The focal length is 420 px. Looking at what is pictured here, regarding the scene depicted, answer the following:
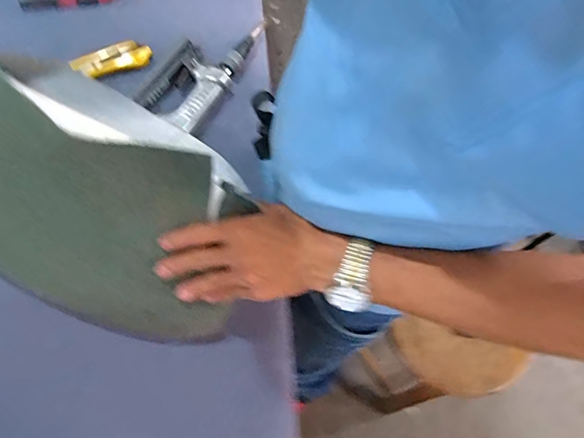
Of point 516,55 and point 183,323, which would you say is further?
point 183,323

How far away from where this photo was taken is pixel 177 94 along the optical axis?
1.957ft

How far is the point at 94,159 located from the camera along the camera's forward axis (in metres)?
0.38

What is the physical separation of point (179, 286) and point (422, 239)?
24.8cm

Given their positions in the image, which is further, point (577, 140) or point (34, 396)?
point (34, 396)

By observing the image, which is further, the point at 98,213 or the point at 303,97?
the point at 98,213

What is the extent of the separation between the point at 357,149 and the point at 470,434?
119.4 cm

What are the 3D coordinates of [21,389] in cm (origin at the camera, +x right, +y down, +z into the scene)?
(-37.6, 23.8, 55.3)

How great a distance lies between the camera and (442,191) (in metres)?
0.28

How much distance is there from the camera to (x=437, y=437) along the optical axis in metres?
1.19

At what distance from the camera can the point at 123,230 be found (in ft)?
1.35

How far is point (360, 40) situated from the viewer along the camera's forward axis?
10.59 inches

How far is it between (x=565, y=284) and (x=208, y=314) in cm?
33.8

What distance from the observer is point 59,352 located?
0.60m

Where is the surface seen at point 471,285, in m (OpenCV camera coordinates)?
(0.135, 0.051, 0.332)

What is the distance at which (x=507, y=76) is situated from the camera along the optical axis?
7.87 inches

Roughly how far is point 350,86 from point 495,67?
10.7cm

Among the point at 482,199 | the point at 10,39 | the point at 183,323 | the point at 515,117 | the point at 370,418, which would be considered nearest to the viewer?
the point at 515,117

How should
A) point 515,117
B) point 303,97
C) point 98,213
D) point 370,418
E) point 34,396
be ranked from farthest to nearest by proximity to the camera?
point 370,418 → point 34,396 → point 98,213 → point 303,97 → point 515,117

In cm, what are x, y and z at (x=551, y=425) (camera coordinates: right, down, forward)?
(71.7, 57.5, 123.3)

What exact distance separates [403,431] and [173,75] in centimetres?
108.9

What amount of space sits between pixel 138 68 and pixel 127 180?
295 millimetres

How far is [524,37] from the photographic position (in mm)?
186
